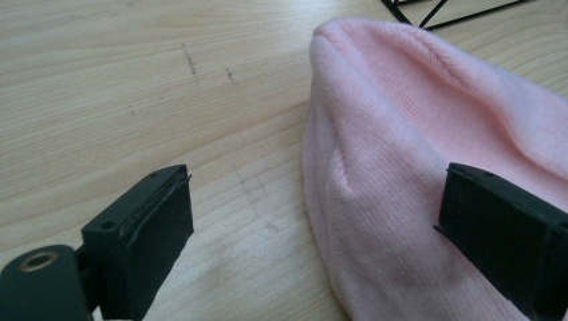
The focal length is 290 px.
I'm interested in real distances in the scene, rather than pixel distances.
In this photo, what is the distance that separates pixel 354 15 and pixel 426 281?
20.4 centimetres

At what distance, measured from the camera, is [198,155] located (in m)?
0.16

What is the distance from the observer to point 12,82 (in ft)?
0.57

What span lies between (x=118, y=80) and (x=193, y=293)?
5.36 inches

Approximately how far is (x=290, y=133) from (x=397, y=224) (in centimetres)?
9.4

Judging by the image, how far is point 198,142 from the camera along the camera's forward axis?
16.6 cm

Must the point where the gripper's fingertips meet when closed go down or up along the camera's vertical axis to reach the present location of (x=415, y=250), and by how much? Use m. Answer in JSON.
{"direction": "down", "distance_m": 0.021}

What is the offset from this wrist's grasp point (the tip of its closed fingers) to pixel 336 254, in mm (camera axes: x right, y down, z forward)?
(11, 29, -2)

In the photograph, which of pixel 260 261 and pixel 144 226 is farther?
pixel 260 261

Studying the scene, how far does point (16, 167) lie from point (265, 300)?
146 millimetres

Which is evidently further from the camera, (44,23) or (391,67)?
(44,23)

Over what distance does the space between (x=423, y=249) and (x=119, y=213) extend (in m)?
0.09

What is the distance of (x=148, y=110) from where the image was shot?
0.17 metres

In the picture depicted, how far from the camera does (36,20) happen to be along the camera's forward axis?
0.20m

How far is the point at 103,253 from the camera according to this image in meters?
0.06

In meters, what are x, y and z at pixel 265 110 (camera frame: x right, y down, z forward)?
(-0.012, -0.031, 0.180)

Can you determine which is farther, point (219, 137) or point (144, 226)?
point (219, 137)

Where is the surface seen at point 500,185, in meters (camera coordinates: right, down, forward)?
(0.057, 0.006, 0.076)

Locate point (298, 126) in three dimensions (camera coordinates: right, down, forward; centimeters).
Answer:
(0.8, -2.1, 17.7)

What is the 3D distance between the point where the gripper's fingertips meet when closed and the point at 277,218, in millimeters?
45

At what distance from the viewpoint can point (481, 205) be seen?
3.04 inches

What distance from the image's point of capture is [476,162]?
0.12 m

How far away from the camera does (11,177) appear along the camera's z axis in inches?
5.84

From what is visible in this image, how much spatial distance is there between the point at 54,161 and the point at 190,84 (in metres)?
0.09

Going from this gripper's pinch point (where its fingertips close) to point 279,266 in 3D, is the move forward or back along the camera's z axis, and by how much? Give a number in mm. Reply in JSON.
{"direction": "forward", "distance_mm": 27}

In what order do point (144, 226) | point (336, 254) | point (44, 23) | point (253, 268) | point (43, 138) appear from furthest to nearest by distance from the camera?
point (44, 23) > point (43, 138) > point (253, 268) > point (336, 254) > point (144, 226)

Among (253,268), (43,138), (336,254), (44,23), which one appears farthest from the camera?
(44,23)
